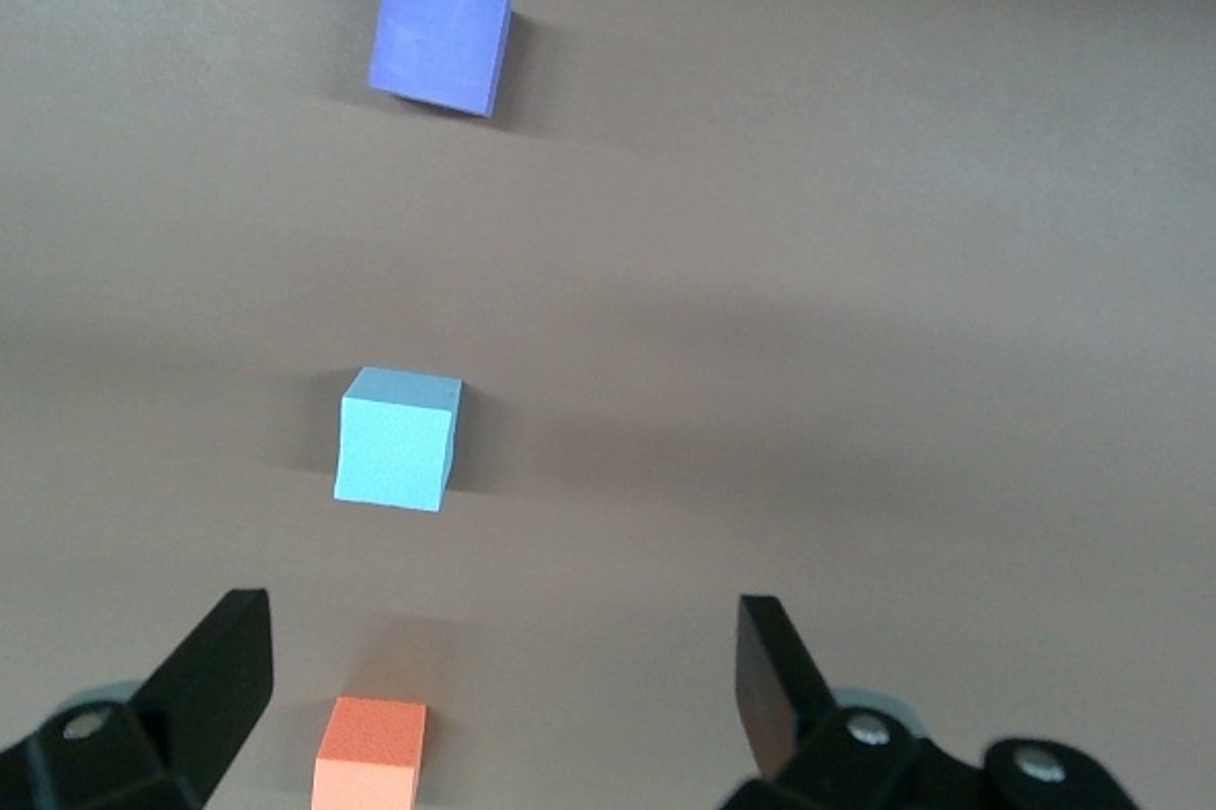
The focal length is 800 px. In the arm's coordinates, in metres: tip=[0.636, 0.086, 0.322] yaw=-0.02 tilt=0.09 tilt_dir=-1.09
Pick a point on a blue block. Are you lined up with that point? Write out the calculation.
Blue block: at (443, 23)
Going straight down, the gripper lands at: (518, 318)
Offset right in the picture: about -0.033 m
Offset up in the picture: about 0.160 m
Picture right, in the arm's axes = (cos(yaw), sin(yaw)) = (cos(-0.02), sin(-0.02)) = (1.000, -0.020)
Picture up, in the arm's axes = (-sin(yaw), cos(yaw)) = (0.020, 1.000)
Move = offset right * picture right + offset up * picture up = -0.033 * (1.000, -0.020) + 0.160 * (0.020, 1.000) = (-0.030, 0.161) m
Target = tip + move = (0.636, 0.086) + (-0.030, 0.161) = (0.606, 0.247) m
Length of the move = sqrt((-0.030)^2 + 0.161^2) = 0.164 m
Lined up (within 0.02 m)? 0.164 >= 0.02, so no
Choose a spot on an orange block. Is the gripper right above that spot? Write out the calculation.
Orange block: at (370, 755)
Going straight down, the gripper lands at: (518, 318)
Offset right in the picture: about -0.098 m
Offset up in the picture: about -0.267 m
Picture right, in the arm's axes = (cos(yaw), sin(yaw)) = (cos(-0.02), sin(-0.02)) = (1.000, -0.020)
Picture up, in the arm's axes = (-sin(yaw), cos(yaw)) = (0.020, 1.000)
Move = offset right * picture right + offset up * picture up = -0.098 * (1.000, -0.020) + (-0.267) * (0.020, 1.000) = (-0.103, -0.265) m
Target = tip + move = (0.636, 0.086) + (-0.103, -0.265) = (0.533, -0.179) m
Length of the move = sqrt((-0.103)^2 + (-0.265)^2) = 0.284 m
Lined up (within 0.02 m)? 0.284 >= 0.02, so no
